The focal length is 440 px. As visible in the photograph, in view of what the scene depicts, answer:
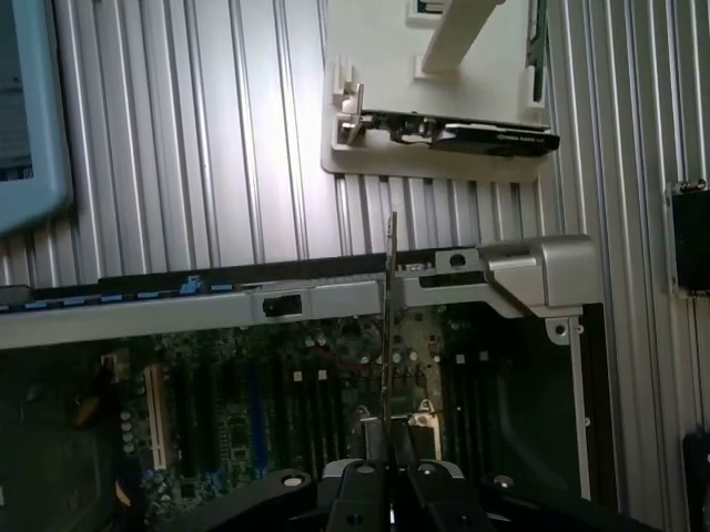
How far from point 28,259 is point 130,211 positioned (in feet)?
0.323

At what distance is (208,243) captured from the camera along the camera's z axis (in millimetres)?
388

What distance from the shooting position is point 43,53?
349 millimetres

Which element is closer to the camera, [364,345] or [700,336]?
[364,345]

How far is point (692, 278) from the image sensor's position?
15.00 inches

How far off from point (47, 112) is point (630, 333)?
544 millimetres

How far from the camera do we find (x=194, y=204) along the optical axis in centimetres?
38.8

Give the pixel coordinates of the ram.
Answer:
(388, 333)

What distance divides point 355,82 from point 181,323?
0.872 ft

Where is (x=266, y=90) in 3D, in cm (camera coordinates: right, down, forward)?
(-7.8, -16.3, 39.1)

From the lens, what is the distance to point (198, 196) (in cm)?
38.8

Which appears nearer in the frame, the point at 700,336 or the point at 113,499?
the point at 113,499

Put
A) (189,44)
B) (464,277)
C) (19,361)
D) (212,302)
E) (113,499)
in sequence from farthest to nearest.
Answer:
(189,44) > (113,499) > (19,361) > (464,277) > (212,302)

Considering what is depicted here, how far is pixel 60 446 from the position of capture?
303 mm

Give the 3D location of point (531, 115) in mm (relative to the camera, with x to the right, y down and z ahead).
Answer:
(157, -138, 384)

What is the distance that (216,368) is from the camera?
1.230 ft

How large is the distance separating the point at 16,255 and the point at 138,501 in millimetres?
237

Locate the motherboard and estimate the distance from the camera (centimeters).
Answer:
(276,388), 37.7 centimeters

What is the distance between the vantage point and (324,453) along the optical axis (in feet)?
1.242
